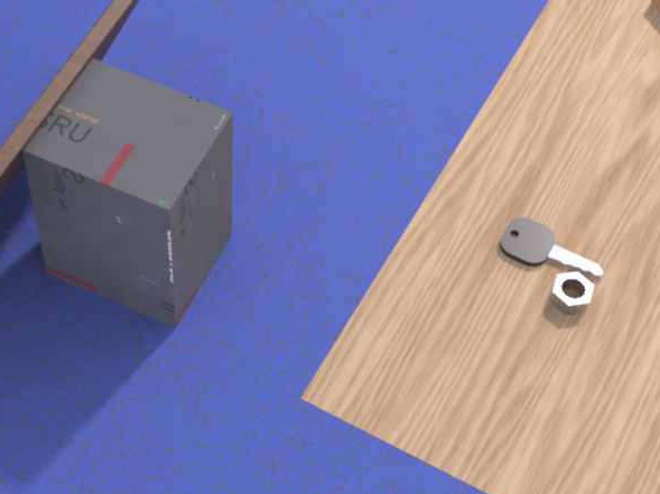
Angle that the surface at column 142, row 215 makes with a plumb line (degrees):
0
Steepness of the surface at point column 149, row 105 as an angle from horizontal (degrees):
0
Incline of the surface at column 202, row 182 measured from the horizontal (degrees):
90
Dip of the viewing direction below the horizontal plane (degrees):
55
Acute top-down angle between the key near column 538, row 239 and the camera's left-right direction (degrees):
28
